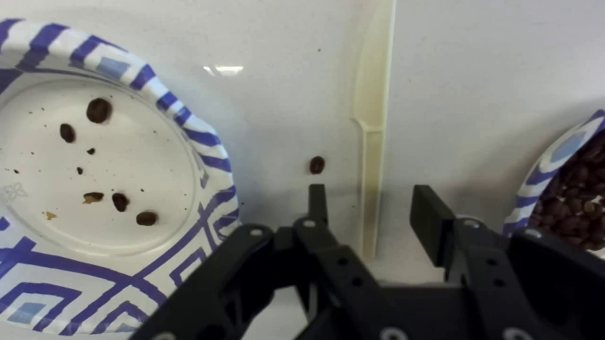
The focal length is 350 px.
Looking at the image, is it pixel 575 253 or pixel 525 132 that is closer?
pixel 575 253

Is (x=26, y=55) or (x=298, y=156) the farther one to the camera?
(x=298, y=156)

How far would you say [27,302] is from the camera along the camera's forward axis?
17.2 centimetres

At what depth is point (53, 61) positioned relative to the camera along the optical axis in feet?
0.434

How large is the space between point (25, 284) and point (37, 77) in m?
0.104

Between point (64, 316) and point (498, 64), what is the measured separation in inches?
9.80

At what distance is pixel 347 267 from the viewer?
0.306 ft

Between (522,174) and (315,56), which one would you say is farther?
(522,174)

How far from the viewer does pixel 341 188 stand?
19.2 cm

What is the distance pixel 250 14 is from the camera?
154 mm

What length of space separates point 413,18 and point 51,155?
0.615 feet

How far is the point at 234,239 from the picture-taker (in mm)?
114

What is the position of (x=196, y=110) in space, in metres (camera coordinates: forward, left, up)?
(0.170, 0.053, 0.030)

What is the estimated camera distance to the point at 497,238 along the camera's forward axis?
0.120m

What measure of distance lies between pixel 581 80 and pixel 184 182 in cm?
20.9

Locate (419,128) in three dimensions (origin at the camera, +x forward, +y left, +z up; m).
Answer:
(0.180, -0.060, 0.022)

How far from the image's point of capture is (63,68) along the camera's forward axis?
140 mm

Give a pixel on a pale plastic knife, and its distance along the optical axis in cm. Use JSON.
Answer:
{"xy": [372, 84], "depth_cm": 17.0}
